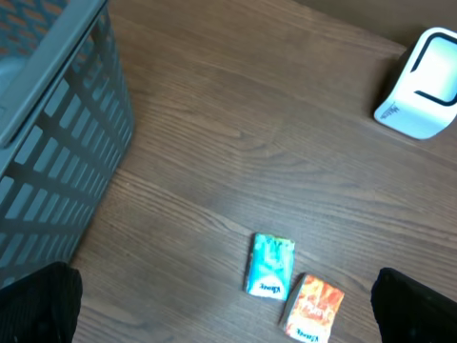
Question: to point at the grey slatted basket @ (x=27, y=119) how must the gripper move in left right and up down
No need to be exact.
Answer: 4 in left; 1 in up

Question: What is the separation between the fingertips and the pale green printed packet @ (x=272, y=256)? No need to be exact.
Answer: 12 in

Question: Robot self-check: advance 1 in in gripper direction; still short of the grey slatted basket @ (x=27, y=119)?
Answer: Yes

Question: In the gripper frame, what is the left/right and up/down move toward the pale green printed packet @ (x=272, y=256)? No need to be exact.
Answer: 2 in right; 8 in down

